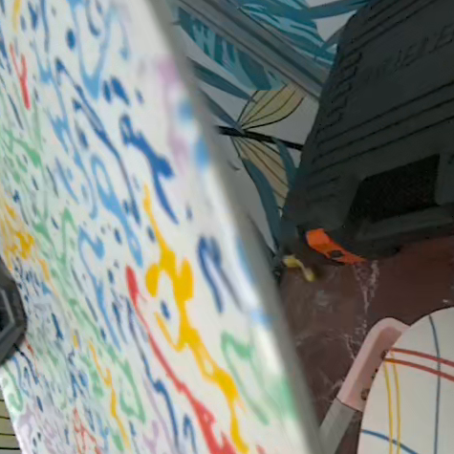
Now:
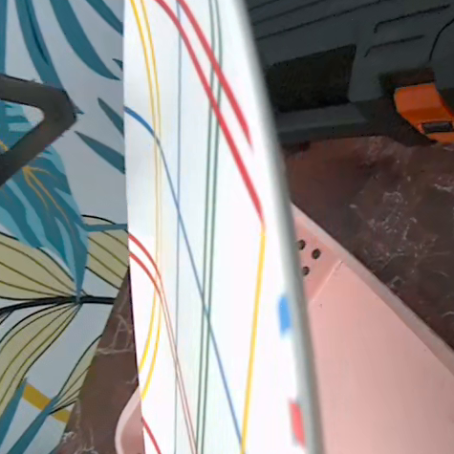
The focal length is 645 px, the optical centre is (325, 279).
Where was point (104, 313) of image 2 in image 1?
hidden
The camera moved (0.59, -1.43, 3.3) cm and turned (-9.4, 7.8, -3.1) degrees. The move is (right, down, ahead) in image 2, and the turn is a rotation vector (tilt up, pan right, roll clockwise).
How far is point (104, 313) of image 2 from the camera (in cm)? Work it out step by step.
Match in image 1: hidden, so can't triangulate
Estimated depth: about 81.1 cm
